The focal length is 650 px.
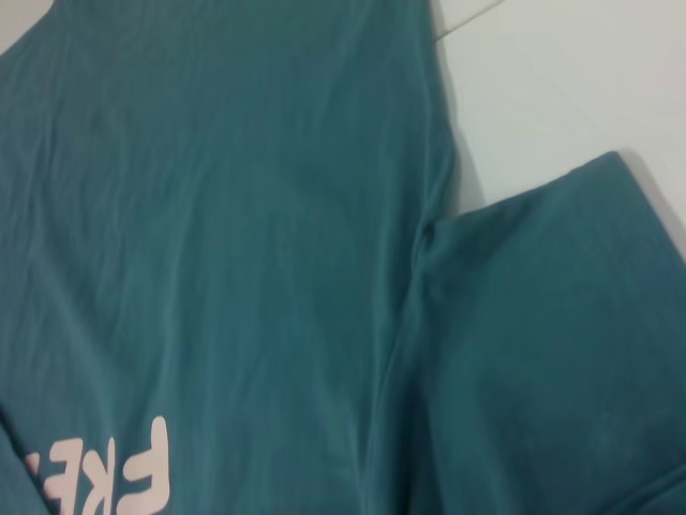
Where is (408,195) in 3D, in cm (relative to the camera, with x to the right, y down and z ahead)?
(2.7, -2.9, 29.2)

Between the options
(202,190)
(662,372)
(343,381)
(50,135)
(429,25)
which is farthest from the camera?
(50,135)

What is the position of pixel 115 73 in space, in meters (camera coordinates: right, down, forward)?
(-0.186, -0.148, 0.521)

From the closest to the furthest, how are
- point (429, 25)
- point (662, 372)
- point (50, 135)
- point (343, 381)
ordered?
point (662, 372) < point (343, 381) < point (429, 25) < point (50, 135)

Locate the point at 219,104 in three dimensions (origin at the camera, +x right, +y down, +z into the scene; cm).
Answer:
(-8.3, -9.9, 41.6)

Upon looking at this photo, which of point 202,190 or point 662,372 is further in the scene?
point 202,190

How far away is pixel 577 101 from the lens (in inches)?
10.37

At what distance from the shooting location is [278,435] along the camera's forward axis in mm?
289

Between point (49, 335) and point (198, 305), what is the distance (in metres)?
0.143

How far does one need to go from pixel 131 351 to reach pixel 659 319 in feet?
0.919

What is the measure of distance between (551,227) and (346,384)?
0.105 metres

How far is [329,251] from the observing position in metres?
0.311

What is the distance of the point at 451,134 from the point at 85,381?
10.25 inches

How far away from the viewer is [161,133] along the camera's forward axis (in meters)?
0.445

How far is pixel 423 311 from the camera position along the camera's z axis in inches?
10.30

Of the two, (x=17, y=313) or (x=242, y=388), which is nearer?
(x=242, y=388)

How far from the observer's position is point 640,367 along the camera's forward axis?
8.34 inches

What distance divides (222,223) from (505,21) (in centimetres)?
18.2

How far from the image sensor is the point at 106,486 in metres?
0.345

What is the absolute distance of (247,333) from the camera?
324mm

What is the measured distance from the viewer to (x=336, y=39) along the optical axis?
37.0cm

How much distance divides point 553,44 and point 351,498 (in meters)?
0.206

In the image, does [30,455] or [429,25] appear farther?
[30,455]
